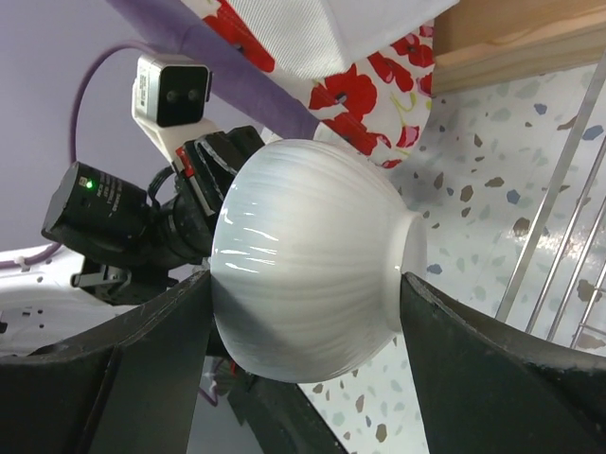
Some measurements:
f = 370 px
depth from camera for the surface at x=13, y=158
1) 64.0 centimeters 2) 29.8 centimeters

1)

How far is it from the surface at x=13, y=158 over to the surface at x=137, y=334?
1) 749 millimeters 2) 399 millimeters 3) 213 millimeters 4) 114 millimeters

1)

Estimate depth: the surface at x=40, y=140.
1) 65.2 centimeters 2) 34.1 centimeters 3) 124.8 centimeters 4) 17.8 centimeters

1)

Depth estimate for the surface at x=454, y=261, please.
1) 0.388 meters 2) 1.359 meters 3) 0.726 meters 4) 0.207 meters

1)

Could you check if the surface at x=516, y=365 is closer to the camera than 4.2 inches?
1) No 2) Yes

2)

